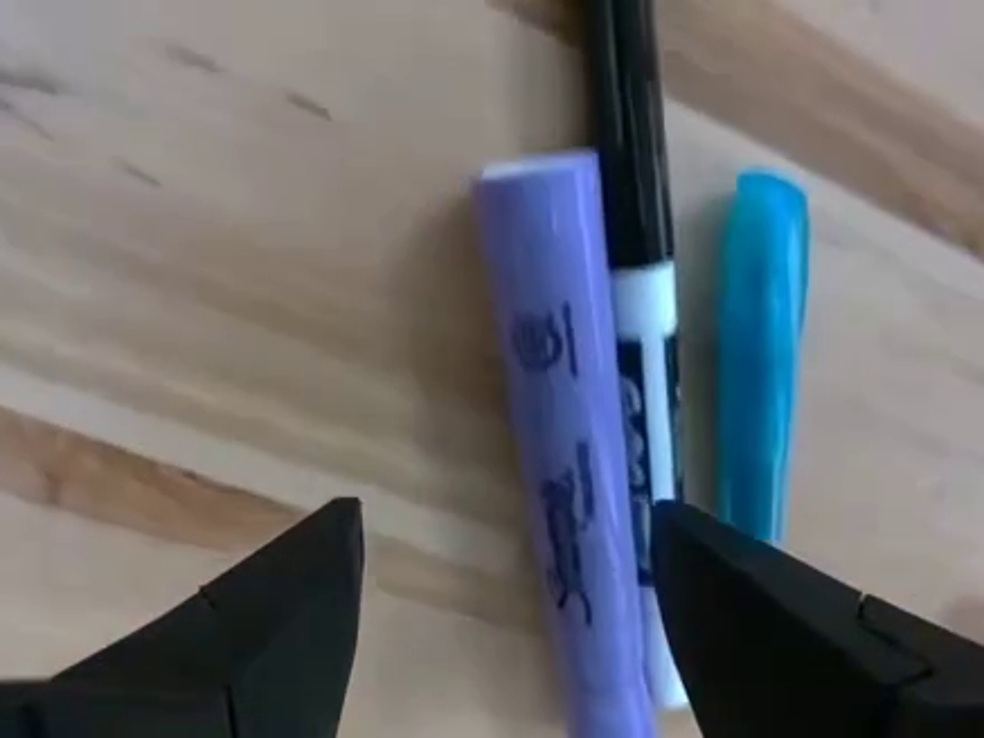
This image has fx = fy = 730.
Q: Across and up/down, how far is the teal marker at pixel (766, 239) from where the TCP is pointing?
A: Shift it 38 mm right and 42 mm up.
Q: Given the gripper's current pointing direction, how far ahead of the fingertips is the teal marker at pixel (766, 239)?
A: Estimated 19 mm.
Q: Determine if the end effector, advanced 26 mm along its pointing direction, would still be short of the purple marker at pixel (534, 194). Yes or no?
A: no
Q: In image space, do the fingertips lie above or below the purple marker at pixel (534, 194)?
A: In the image, the fingertips are below the purple marker at pixel (534, 194).
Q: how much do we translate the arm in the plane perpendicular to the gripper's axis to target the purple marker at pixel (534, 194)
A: 2 mm right and 49 mm up.
